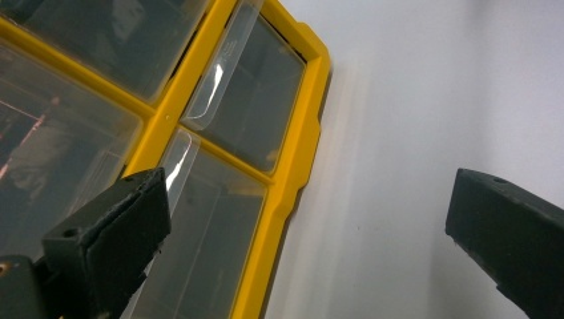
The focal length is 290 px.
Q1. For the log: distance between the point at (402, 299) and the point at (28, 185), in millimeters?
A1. Somewhere around 183 mm.

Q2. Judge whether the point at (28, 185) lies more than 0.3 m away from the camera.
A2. No.

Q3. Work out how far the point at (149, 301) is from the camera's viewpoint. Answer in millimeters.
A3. The camera is 148 mm from the point at (149, 301).

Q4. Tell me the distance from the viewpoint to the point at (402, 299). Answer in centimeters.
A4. Maybe 14.7 cm.

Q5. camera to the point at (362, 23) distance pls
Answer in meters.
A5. Its depth is about 0.282 m.

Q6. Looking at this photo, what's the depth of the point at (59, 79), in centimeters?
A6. It's about 13.4 cm away.

